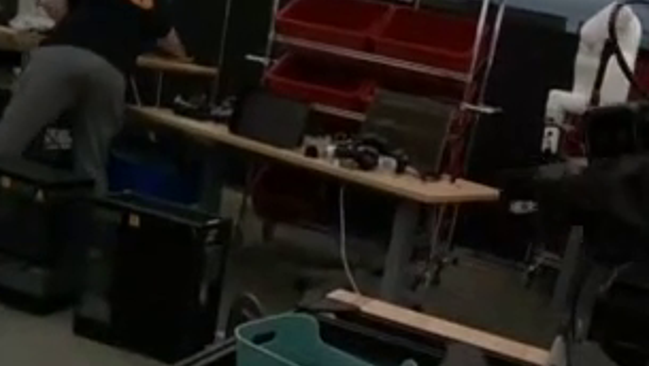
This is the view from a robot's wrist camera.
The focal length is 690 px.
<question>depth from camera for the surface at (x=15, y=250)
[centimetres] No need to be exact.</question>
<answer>It's about 285 cm away.</answer>
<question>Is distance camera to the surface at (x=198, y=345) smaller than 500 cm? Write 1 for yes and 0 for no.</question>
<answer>1</answer>
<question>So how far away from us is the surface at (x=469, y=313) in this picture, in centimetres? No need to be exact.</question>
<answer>Depth: 318 cm.</answer>
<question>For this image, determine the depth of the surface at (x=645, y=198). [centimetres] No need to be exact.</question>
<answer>46 cm or so.</answer>
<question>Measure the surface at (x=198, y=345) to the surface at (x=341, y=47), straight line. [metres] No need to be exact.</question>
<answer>Estimated: 1.78 m.</answer>
